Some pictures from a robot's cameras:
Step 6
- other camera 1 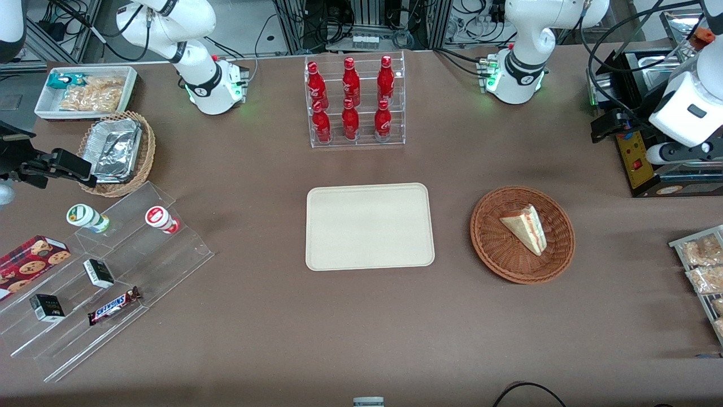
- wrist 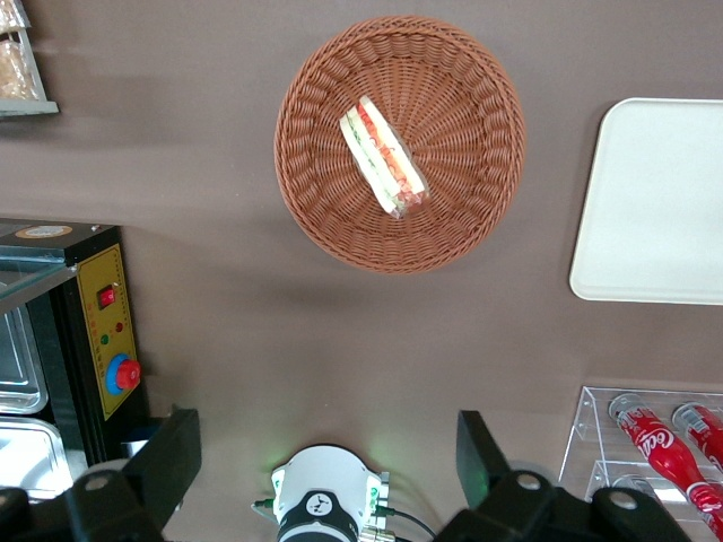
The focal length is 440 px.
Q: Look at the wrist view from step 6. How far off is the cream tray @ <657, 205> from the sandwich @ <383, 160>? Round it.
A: Around 38 centimetres.
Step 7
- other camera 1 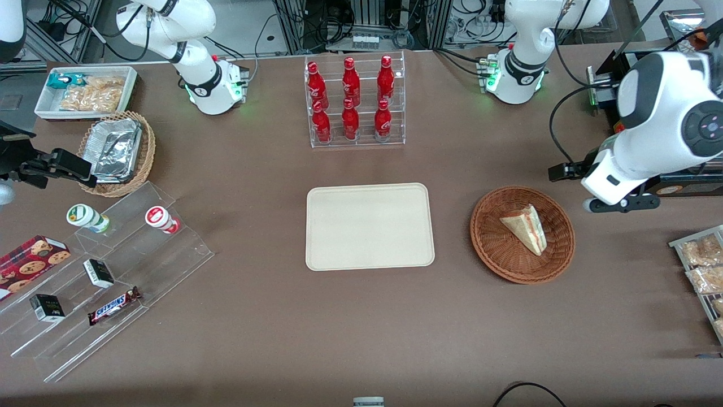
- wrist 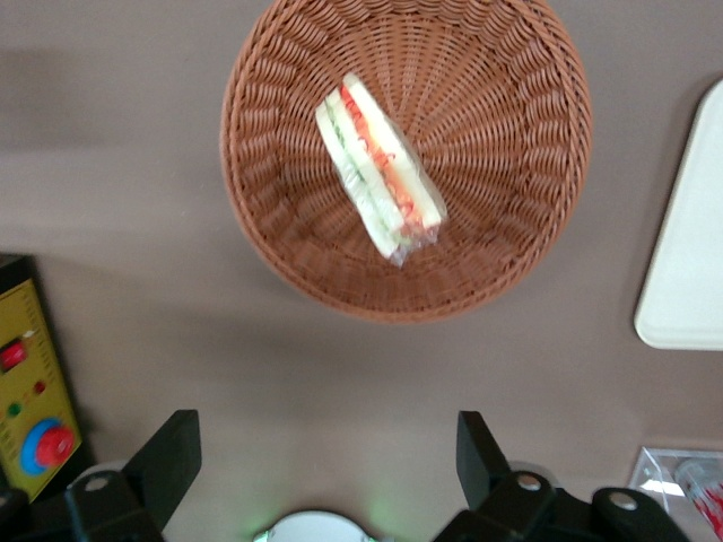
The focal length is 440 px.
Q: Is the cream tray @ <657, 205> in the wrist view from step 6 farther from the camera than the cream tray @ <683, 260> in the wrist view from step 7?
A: Yes.
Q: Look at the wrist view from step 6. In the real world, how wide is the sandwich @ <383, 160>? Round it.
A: Around 5 centimetres.
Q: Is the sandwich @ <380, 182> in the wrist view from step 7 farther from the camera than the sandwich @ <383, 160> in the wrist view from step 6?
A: No.
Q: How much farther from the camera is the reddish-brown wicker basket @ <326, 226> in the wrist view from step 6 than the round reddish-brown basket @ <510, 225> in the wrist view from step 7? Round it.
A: 17 centimetres.
